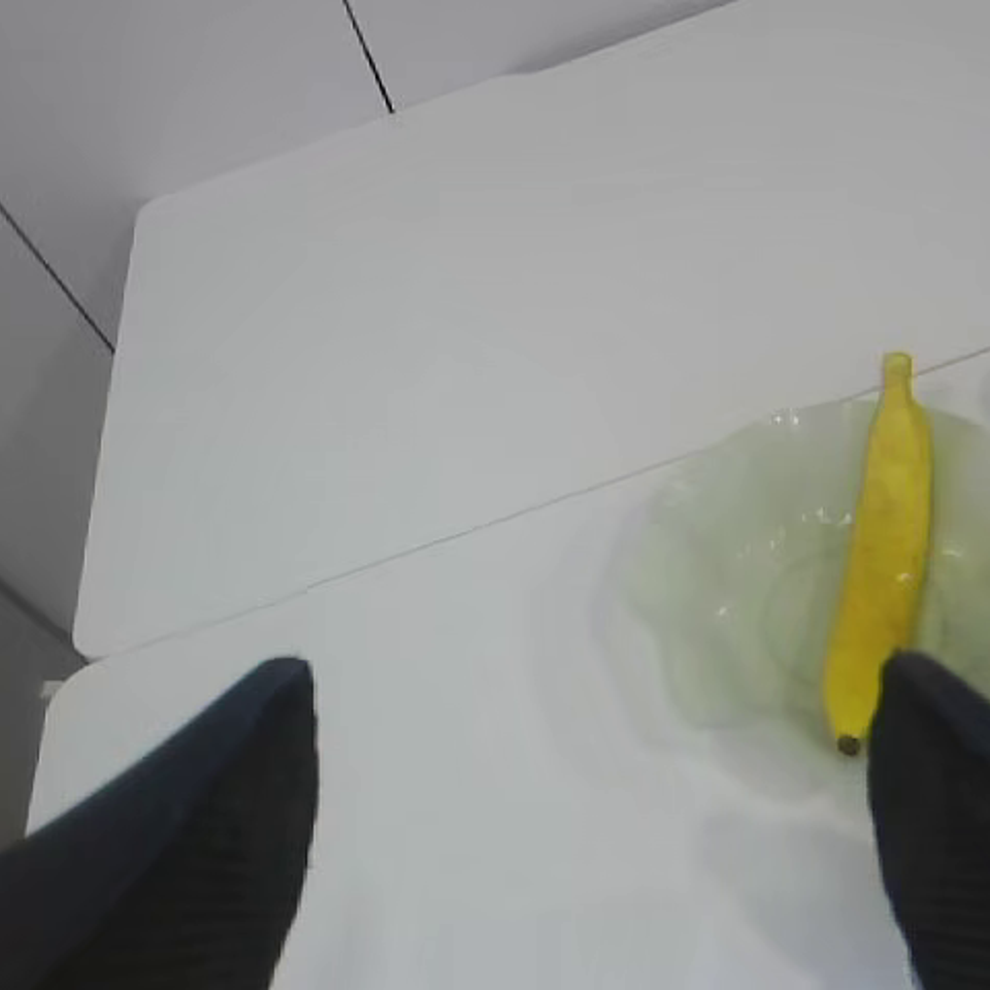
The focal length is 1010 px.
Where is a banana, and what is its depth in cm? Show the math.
Location: (881, 549)
Edges: (848, 548), (927, 563)
Size in pixels = sqrt((927 - 848)^2 + (563 - 548)^2) = 80 px
Physical size: about 3.9 cm
Distance from the camera = focal length * physical size / size in pixels = 1010 * 3.9 / 80 = 49.2 cm
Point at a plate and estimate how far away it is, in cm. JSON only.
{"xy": [735, 601], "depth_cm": 55.3}
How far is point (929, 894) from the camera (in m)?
0.103
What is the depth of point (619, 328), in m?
0.746
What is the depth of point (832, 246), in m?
0.749
